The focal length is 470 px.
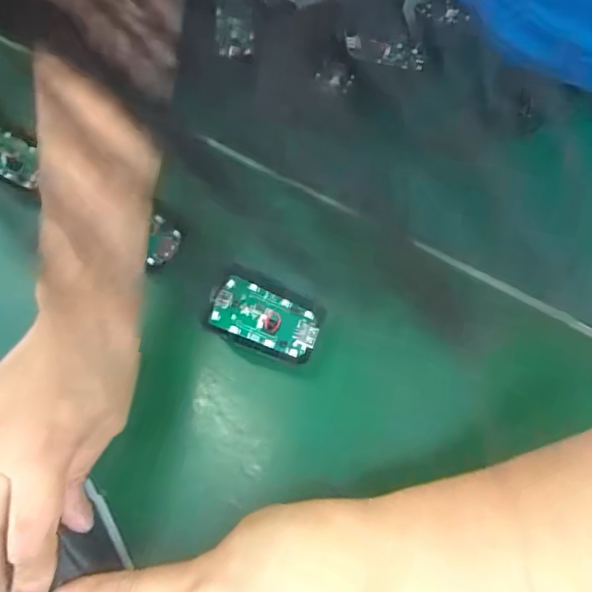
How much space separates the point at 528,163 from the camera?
33.1cm

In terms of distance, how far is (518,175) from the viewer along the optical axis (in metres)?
0.337

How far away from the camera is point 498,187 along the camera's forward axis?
350mm

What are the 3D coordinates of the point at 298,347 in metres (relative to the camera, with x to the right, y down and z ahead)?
(0.003, 0.027, 0.287)

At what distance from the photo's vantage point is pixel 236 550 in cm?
22.4

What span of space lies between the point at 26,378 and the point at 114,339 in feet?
0.134

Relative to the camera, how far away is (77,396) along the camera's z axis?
0.768ft

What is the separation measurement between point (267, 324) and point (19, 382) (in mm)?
126

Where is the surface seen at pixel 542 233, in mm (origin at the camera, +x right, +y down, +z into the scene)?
(174, -46, 318)

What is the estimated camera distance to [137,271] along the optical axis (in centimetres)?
26.3

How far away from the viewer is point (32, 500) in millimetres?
214

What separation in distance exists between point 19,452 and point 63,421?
0.062 ft

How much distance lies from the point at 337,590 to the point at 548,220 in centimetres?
25.7

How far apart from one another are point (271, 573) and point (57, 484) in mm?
99

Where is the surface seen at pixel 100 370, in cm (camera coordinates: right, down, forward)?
(-9.6, 3.4, 24.6)

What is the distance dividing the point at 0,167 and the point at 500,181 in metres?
0.376

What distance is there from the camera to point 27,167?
351 millimetres

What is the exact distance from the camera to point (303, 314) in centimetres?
29.2
